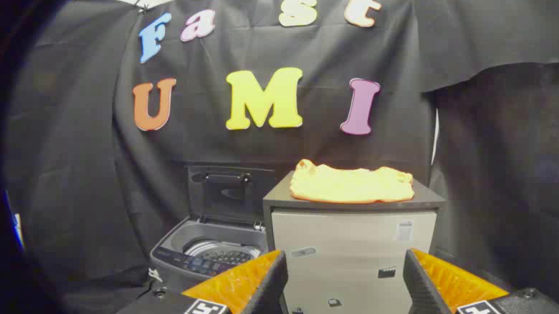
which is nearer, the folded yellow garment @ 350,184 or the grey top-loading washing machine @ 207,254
folded yellow garment

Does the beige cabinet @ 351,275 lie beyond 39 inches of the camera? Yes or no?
no

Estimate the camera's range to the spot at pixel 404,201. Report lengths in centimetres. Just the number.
41.2

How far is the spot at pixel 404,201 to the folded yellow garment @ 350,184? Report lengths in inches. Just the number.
4.9

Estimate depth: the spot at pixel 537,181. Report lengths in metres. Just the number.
0.332

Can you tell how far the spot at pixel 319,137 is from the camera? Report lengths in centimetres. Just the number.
103.9

